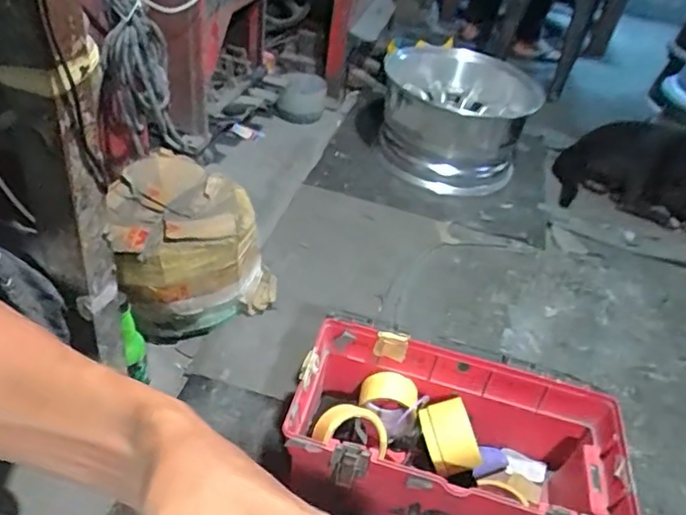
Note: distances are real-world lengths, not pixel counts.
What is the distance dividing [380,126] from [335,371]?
0.884 m

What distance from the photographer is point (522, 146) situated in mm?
1561

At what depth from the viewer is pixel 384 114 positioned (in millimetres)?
1502

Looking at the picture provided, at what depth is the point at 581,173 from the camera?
1409 mm

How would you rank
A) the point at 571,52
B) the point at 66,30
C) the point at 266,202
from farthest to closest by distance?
the point at 571,52 > the point at 266,202 > the point at 66,30

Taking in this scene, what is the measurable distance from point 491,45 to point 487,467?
5.700ft

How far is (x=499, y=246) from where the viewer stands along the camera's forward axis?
124.3 centimetres

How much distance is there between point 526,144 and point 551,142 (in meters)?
0.136

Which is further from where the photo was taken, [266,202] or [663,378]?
[266,202]

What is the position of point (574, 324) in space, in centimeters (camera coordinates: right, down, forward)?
(45.4, 13.1, 106.0)

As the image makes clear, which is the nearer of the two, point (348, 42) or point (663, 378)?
point (663, 378)

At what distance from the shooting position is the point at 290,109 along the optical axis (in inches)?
64.24

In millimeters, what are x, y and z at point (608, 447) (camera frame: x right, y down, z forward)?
(350, 250, 712)

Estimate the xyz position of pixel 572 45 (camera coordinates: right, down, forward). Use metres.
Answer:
(0.904, -0.836, 2.126)

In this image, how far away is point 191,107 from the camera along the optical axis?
4.134 feet

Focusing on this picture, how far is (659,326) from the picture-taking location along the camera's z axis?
1100 mm

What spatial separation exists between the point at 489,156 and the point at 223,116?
25.32 inches

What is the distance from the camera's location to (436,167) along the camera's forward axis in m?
1.369

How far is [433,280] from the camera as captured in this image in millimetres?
1110

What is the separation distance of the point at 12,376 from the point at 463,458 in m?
0.586

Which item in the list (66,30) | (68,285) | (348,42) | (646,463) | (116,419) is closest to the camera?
(116,419)

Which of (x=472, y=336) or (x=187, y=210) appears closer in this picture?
(x=187, y=210)

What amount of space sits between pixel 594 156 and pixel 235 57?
101.7cm
